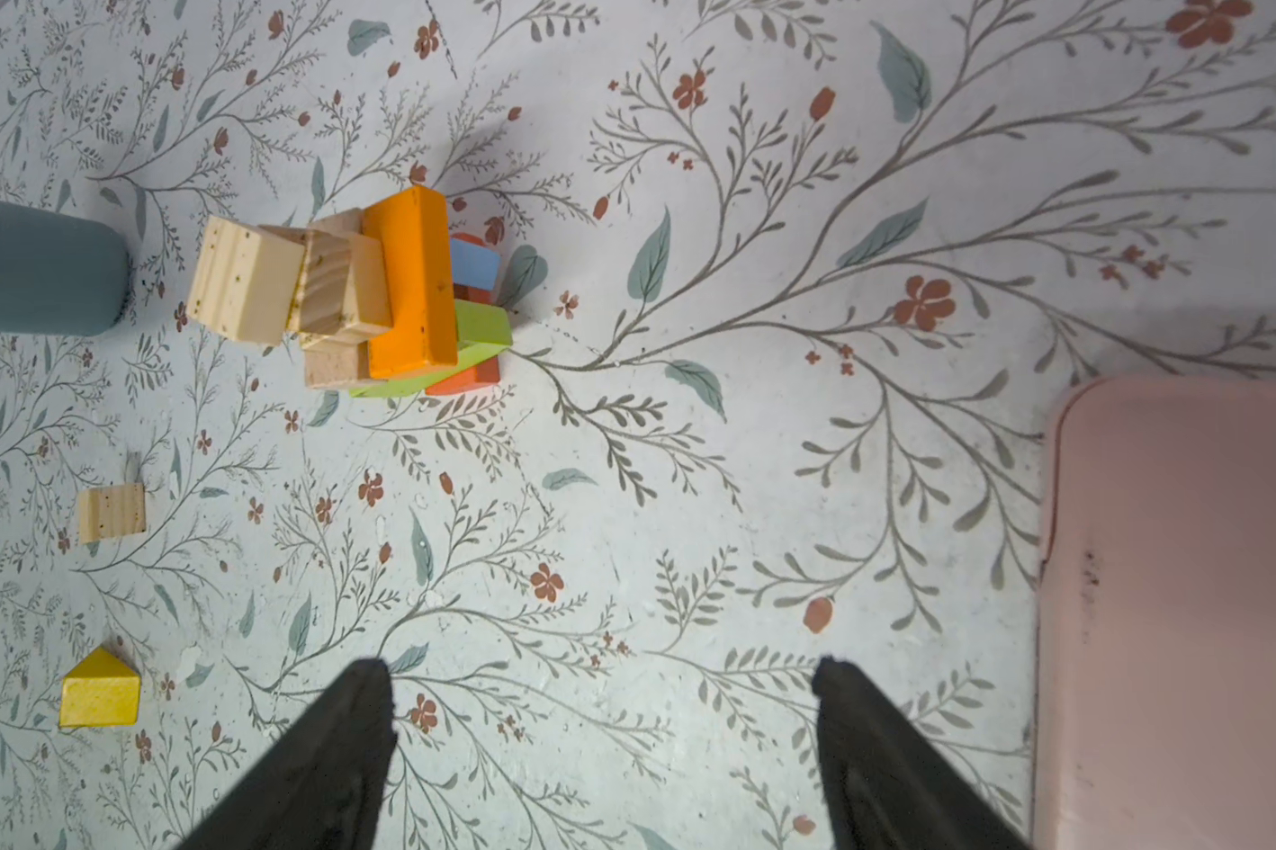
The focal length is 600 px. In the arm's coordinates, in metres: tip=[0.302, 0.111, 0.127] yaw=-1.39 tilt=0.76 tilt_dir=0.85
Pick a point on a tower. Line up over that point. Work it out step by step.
Tower: at (401, 293)
Going straight down, the gripper lands at: (782, 554)
Offset right in the image ≈ -0.107 m
Offset up in the image ≈ 0.080 m
Image right, in the arm's axes = (cos(yaw), sin(yaw)) = (cos(-1.39), sin(-1.39)) = (0.180, -0.984)
Image up, in the arm's axes = (-sin(yaw), cos(yaw)) = (0.984, 0.180)
Move = offset right × image right + offset up × image up = -0.107 × (0.180, -0.984) + 0.080 × (0.984, 0.180) = (0.059, 0.120) m
New position = tip + move = (0.302, 0.111) + (0.059, 0.120) = (0.361, 0.231) m
Distance to move = √(0.059² + 0.120²) = 0.134 m
Already lined up (within 0.02 m)? 0.134 ≥ 0.02, so no
